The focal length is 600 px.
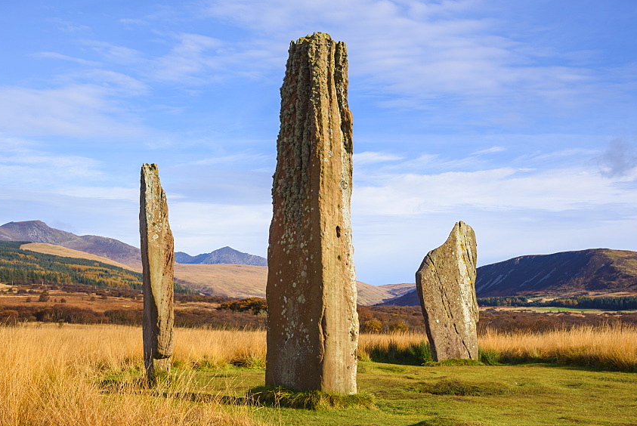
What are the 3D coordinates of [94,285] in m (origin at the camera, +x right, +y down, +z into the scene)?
(-28.30, 9.19, 75.20)

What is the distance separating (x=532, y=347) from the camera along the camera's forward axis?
14.6 metres

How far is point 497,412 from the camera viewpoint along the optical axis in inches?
288

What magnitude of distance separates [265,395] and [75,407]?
2.95 meters

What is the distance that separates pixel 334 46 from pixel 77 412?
19.2ft

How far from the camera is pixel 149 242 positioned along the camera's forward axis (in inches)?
383

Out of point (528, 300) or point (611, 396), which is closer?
point (611, 396)

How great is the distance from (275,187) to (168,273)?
2.93 metres

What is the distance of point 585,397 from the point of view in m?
8.64

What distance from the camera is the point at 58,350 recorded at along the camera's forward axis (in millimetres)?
10132

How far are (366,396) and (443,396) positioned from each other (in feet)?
5.74

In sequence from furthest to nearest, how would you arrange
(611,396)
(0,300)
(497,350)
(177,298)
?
(177,298), (0,300), (497,350), (611,396)

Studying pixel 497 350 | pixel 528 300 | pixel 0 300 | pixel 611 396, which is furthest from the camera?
pixel 528 300

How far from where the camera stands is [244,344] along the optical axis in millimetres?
13938

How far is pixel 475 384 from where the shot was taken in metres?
9.51

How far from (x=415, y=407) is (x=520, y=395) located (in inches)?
78.8

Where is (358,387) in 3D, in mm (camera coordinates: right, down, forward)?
(610, 2677, 9282)

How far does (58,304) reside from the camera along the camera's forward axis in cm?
3706

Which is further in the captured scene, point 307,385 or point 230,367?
point 230,367

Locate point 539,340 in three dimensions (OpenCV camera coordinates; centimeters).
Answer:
(553, 319, 1536)

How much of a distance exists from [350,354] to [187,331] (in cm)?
1078

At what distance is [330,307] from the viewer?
24.6ft

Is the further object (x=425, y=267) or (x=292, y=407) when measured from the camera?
(x=425, y=267)
